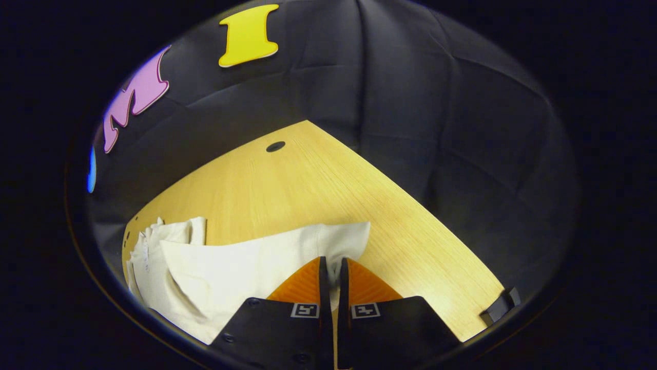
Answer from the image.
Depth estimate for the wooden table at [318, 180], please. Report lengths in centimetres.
26.9 centimetres.

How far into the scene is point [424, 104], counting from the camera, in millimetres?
It's 350 millimetres away.

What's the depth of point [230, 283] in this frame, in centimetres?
14.1 centimetres.

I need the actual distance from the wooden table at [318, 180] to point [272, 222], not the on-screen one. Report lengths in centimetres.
Around 10.7 centimetres.

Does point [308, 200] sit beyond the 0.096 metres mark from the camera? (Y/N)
Y

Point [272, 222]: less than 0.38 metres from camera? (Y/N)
Y

